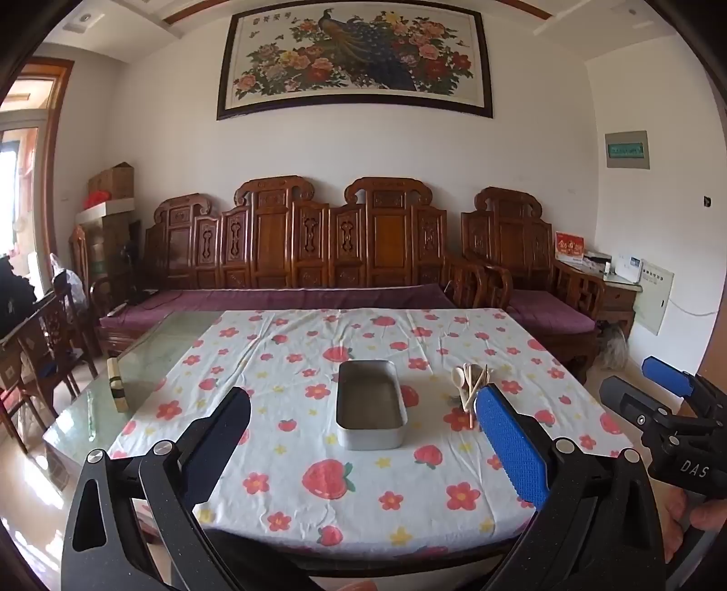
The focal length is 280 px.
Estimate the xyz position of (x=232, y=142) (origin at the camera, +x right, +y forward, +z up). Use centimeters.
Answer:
(-84.4, 143.4, 108.3)

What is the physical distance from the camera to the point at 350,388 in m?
0.596

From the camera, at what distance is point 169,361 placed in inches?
25.71

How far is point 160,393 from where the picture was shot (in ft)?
1.721

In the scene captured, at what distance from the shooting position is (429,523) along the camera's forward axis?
0.299 m

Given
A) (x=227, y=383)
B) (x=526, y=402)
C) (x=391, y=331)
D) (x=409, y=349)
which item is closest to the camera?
(x=526, y=402)

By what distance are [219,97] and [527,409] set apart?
2241 mm

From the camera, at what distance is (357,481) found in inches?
14.82

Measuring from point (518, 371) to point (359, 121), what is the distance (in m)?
1.575

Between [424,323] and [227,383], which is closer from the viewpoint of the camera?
[227,383]

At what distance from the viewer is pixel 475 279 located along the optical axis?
47.63 inches

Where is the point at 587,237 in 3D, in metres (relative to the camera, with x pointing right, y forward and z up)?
(1.751, 1.610, 0.563)

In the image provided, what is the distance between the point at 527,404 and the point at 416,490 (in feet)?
1.091

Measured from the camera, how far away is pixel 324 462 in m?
0.410

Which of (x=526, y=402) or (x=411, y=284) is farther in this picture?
(x=411, y=284)

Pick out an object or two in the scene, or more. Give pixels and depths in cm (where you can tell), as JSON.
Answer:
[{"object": "framed peacock painting", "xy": [354, 54]}, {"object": "table", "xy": [150, 359], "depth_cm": 64.8}, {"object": "small wooden block", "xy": [117, 384]}, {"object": "flowered tablecloth", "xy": [364, 490], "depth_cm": 36.0}, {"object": "carved wooden sofa", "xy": [290, 245], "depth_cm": 159.0}, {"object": "rectangular metal tin", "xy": [370, 411], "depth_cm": 53.0}]

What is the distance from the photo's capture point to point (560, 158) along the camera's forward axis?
1.426m

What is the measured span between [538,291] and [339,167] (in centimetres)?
150.5
